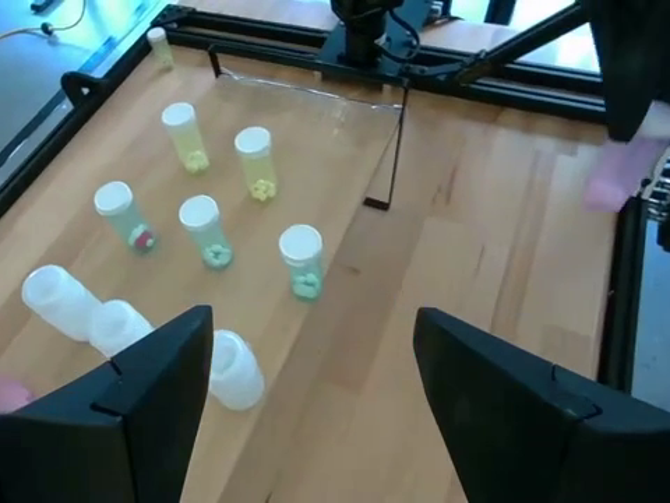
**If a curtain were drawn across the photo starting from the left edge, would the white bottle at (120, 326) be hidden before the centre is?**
yes

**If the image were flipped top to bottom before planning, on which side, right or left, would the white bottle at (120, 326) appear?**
left

